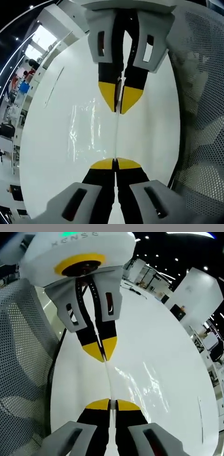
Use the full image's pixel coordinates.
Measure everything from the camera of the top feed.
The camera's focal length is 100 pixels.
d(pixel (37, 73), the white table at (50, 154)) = 222.4 cm
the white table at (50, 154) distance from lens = 30.4 cm
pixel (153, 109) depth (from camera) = 18.6 cm
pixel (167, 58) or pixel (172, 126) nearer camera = pixel (172, 126)
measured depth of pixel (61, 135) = 30.1 cm
